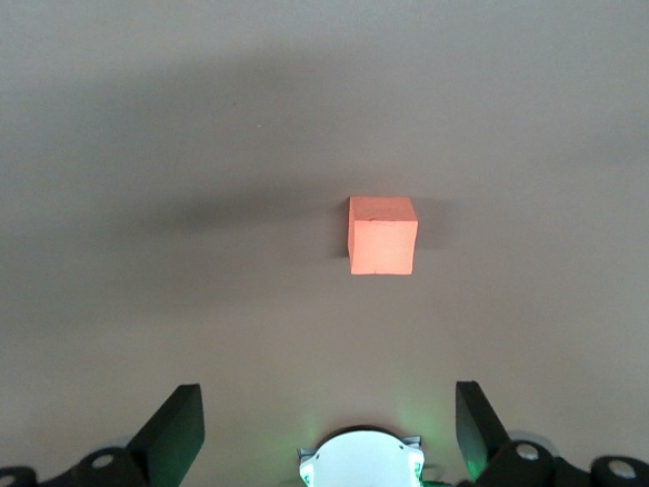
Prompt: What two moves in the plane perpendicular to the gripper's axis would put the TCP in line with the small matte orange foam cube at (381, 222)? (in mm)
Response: right 35 mm, then up 41 mm

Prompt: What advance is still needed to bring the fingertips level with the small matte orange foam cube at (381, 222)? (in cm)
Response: 24.4 cm

